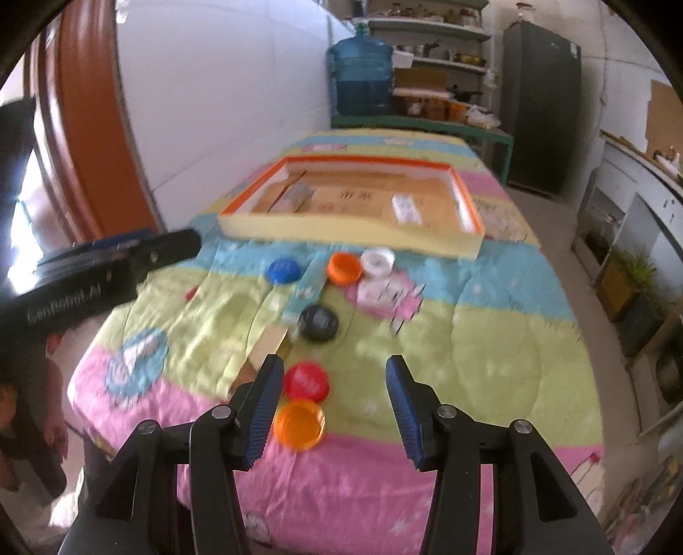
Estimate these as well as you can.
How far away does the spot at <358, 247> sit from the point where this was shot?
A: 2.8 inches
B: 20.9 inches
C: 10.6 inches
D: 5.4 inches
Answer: C
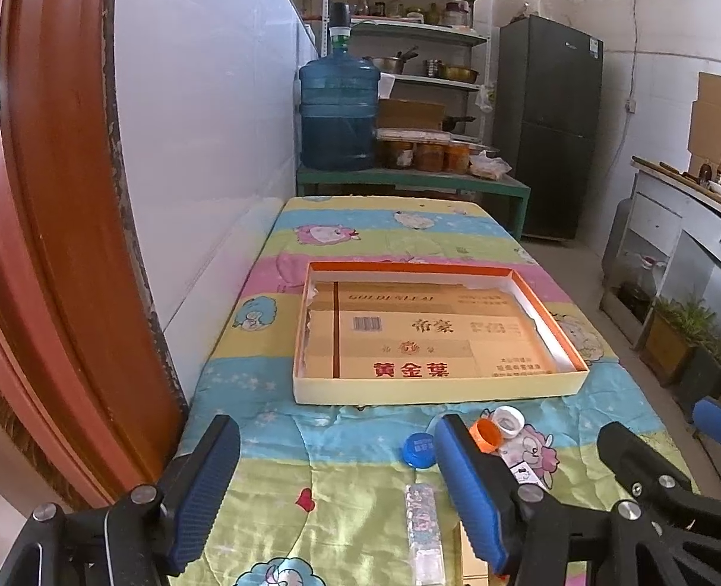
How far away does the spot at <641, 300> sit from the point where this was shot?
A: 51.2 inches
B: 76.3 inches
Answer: A
